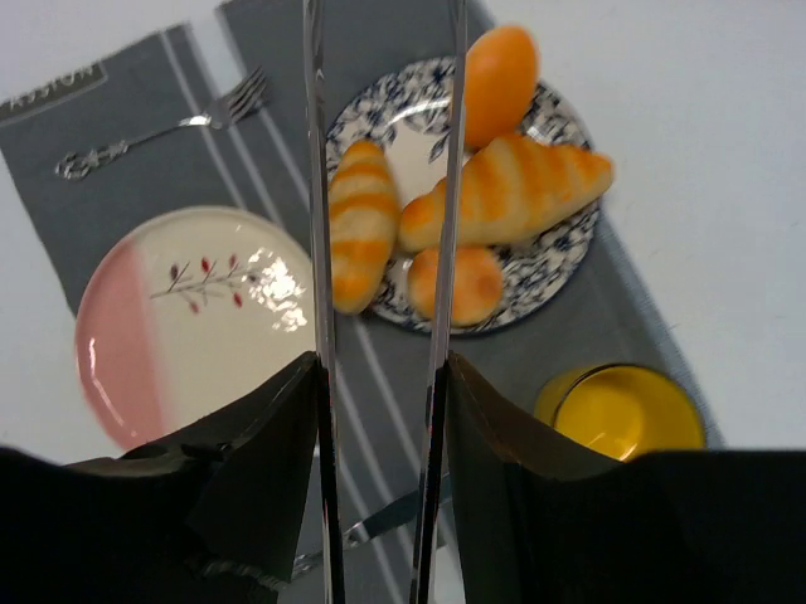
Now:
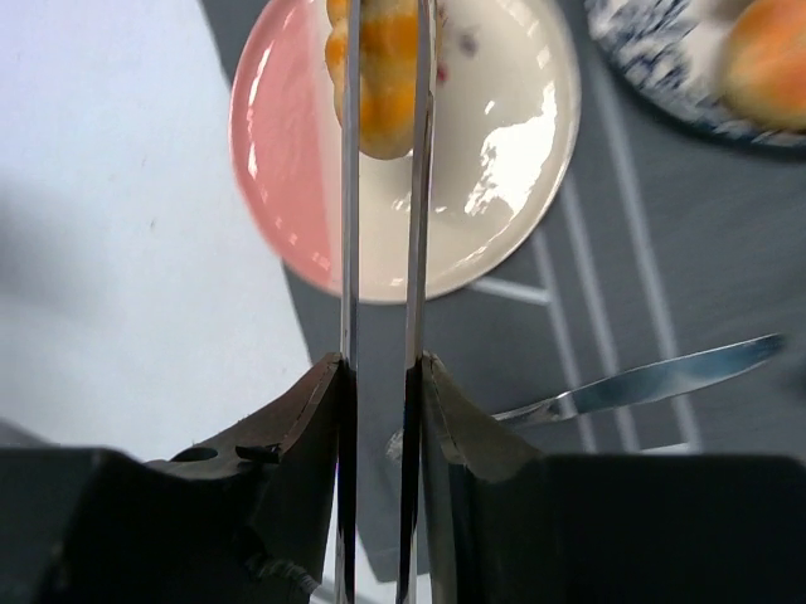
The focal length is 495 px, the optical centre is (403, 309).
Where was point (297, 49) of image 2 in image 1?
[130, 287]
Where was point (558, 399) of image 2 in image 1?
[354, 529]
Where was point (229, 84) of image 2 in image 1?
[76, 313]
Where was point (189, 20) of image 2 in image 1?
[40, 267]
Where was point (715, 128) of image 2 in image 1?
[415, 326]
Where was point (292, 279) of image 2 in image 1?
hidden
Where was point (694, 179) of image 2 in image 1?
[415, 356]
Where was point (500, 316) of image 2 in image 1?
hidden
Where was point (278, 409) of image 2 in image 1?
on the gripper
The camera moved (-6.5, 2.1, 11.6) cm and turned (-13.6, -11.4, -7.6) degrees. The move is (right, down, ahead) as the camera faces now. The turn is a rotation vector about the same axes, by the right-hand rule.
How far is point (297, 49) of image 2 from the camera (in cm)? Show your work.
In image 1: (130, 287)
Lens distortion: small
Corrected for the turn = (130, 287) rotated by (13.6, 11.4, 7.6) degrees = (251, 144)
Disparity in y = 144 - 49 = 95 px
Pixels from centre = 144 - 309 = -165 px
Depth = (focal length * move down - pixels from centre * move ahead) / disparity = (495 * 2.1 - (-165) * 11.6) / 95 = (1039.5 - (-1914)) / 95 = 2953.5 / 95 = 31.1 cm
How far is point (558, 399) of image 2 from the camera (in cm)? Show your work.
In image 1: (354, 529)
Lens distortion: small
Corrected for the turn = (354, 529) rotated by (13.6, 11.4, 7.6) degrees = (434, 398)
Disparity in x = 434 - 558 = -124 px
Pixels from centre = 434 - 403 = 31 px
Depth = (focal length * move right - pixels from centre * move ahead) / disparity = (495 * (-6.5) - 31 * 11.6) / (-124) = (-3217.5 - 359.6) / (-124) = -3577.1 / (-124) = 28.8 cm
